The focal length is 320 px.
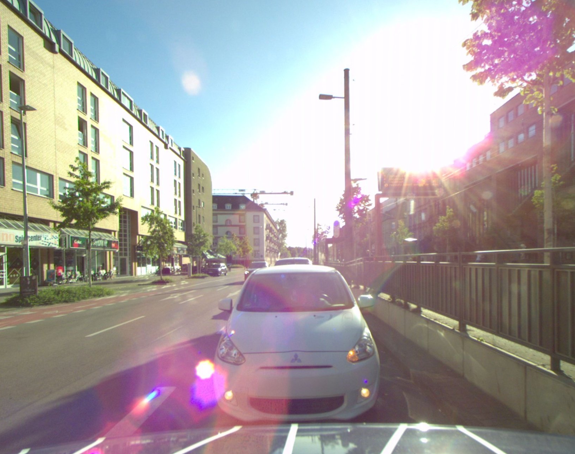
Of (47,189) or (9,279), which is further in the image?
(47,189)

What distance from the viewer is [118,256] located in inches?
1356

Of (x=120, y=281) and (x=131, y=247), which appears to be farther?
(x=131, y=247)

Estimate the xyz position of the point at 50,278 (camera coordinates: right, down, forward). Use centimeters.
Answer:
(-1698, 379, 2332)

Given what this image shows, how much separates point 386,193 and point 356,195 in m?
9.44

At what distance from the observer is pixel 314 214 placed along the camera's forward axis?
44419 millimetres

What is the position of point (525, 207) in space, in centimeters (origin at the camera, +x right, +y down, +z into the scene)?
(3041, -236, 4076)

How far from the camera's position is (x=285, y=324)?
330 cm

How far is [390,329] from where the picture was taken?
617 centimetres

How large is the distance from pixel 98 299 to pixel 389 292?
16170mm

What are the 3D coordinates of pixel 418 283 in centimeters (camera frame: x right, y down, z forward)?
(214, 92, 512)

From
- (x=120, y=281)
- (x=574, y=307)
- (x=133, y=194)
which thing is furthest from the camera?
(x=133, y=194)

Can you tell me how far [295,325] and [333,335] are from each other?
0.41m

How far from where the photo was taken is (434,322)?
4437mm

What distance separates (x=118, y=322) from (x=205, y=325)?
299 centimetres

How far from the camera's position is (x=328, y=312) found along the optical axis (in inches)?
212

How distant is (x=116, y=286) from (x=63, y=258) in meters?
5.51

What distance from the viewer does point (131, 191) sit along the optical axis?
38.6m

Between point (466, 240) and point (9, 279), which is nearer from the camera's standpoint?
point (9, 279)

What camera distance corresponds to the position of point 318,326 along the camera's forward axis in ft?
11.1

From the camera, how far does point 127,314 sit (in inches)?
439

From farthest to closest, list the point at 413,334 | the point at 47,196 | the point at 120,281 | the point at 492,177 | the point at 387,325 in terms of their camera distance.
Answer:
the point at 492,177 > the point at 120,281 > the point at 47,196 > the point at 387,325 > the point at 413,334

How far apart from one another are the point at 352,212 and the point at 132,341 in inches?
511
